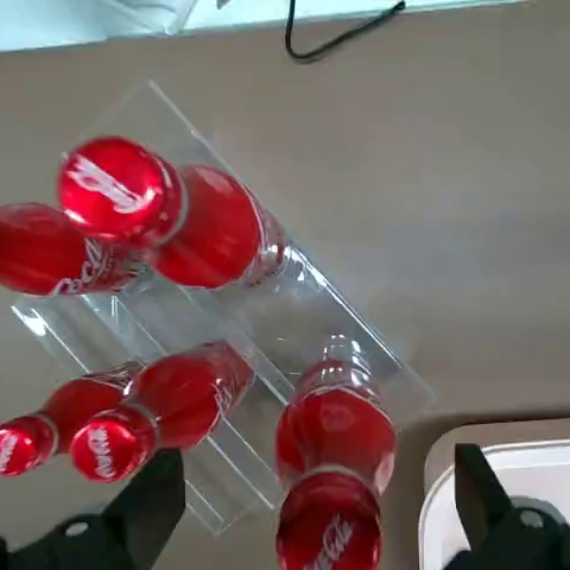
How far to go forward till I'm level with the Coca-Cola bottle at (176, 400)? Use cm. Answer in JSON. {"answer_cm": 6.2}
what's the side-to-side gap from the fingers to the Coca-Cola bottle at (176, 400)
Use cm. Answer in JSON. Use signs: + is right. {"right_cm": -7.4}
